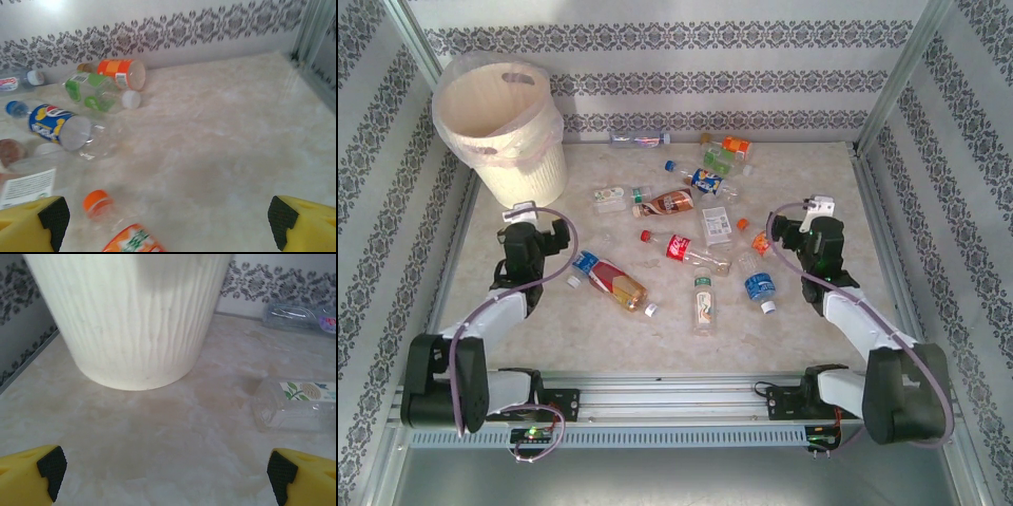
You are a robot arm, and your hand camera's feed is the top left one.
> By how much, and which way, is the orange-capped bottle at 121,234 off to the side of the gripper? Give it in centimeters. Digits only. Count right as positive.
-4.3
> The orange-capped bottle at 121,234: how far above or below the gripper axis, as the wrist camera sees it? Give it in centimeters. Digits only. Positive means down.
9.4
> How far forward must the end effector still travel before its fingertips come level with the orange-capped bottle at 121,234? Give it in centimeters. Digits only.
5.6
